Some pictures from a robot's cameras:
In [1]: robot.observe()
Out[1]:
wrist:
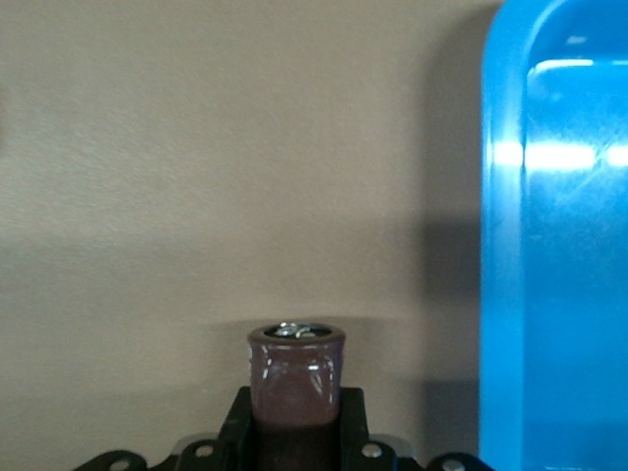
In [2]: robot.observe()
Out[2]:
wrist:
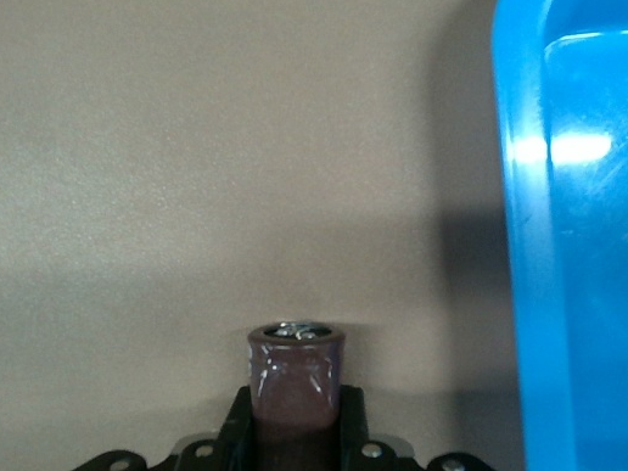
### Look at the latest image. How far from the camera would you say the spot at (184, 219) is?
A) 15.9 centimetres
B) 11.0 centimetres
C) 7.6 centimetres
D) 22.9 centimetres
A)

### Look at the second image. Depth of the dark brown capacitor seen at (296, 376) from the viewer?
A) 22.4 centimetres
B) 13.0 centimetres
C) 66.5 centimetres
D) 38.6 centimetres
B)

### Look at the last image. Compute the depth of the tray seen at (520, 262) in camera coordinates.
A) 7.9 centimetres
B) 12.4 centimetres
B)

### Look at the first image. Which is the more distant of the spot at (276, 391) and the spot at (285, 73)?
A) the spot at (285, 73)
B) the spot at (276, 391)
A)

